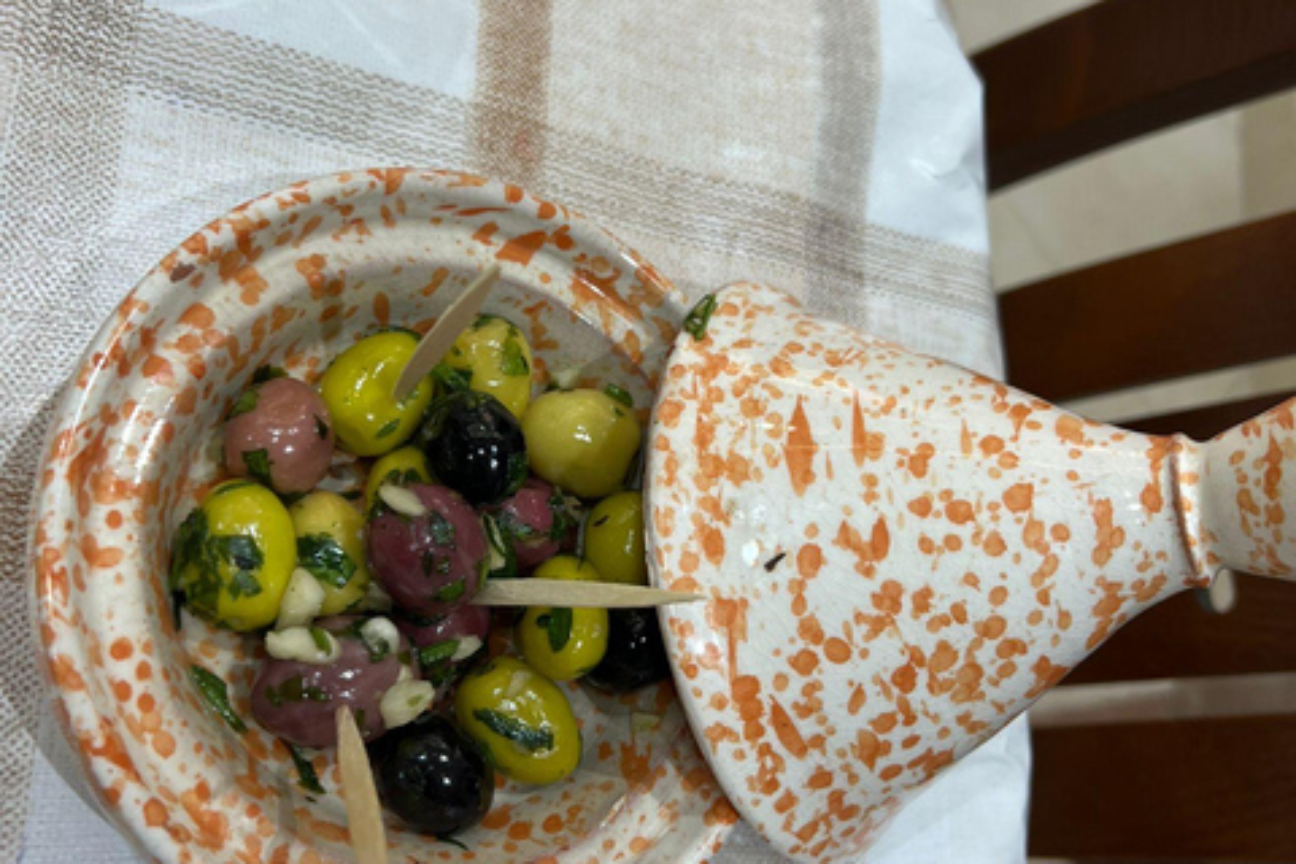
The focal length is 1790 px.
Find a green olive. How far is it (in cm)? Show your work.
Location: (236, 557)
Opposite edges: (225, 625), (247, 481)
Size in pixels = sqrt((247 - 225)**2 + (625 - 481)**2) = 146 px
Real size ~ 2.2 cm
Depth = focal length * real size / size in pixels = 1790 * 2.2 / 146 = 27.0 cm
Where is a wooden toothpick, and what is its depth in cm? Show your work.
Location: (576, 595)
Opposite edges: (479, 592), (703, 598)
Size in pixels = sqrt((703 - 479)**2 + (598 - 592)**2) = 224 px
Real size ~ 3.4 cm
Depth = focal length * real size / size in pixels = 1790 * 3.4 / 224 = 27.2 cm
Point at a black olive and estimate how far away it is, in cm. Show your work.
Location: (433, 776)
Opposite edges: (382, 738), (484, 814)
Size in pixels = sqrt((484 - 382)**2 + (814 - 738)**2) = 127 px
Real size ~ 2.0 cm
Depth = focal length * real size / size in pixels = 1790 * 2.0 / 127 = 28.2 cm
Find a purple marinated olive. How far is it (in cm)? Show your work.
Location: (330, 684)
Opposite edges: (257, 722), (406, 643)
Size in pixels = sqrt((406 - 257)**2 + (722 - 643)**2) = 169 px
Real size ~ 2.6 cm
Depth = focal length * real size / size in pixels = 1790 * 2.6 / 169 = 27.5 cm
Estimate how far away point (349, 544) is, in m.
0.290
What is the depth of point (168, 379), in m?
0.271
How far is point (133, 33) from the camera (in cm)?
31.8
